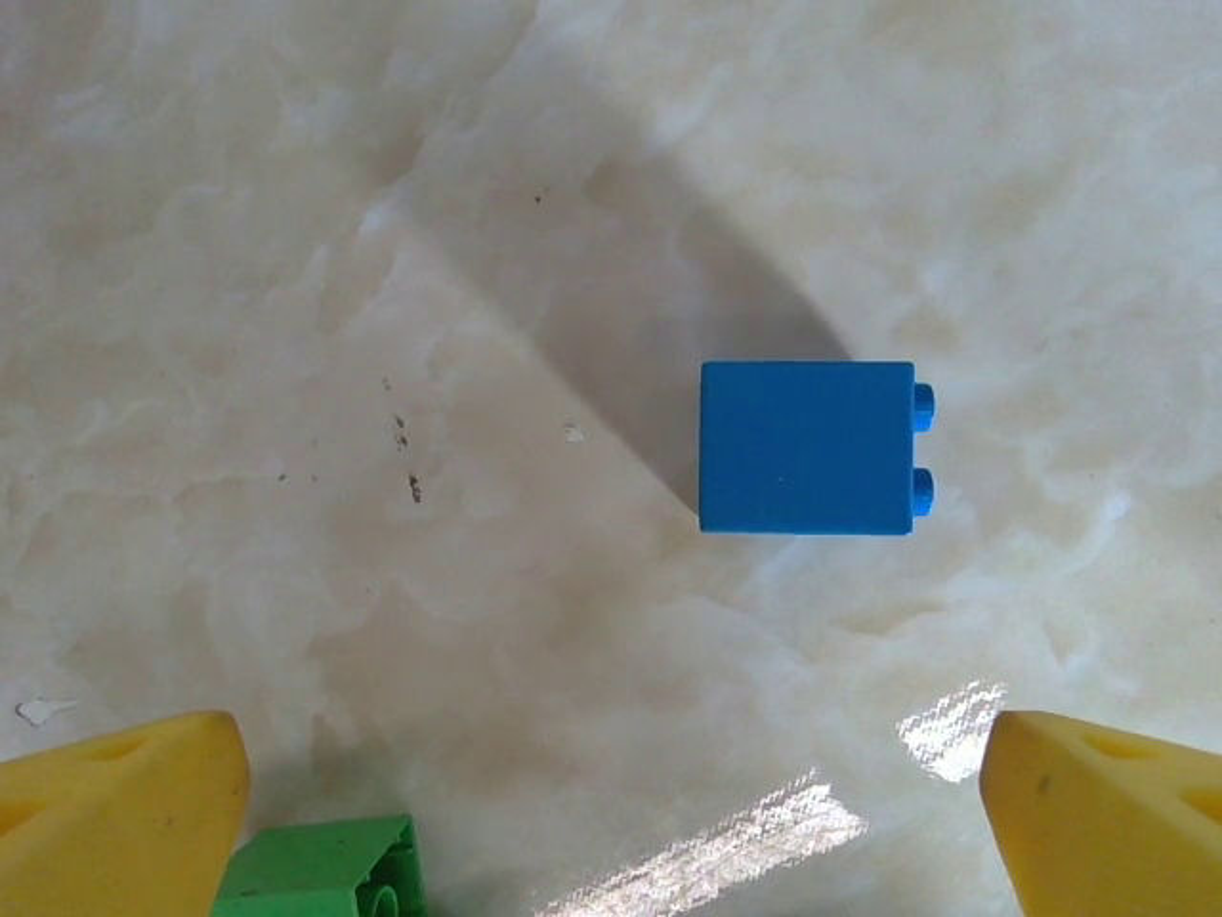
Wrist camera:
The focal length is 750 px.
**If the green lego at pixel (x=325, y=870) were stacked directly on top of the blue lego at pixel (x=802, y=449), which way would the green lego at pixel (x=325, y=870) have to shift sideways in the image: left or right?**
right

**The blue lego at pixel (x=802, y=449) should sit in the middle of the final image. Trimming is not allowed, only adding canvas: which side, right or left?**
right

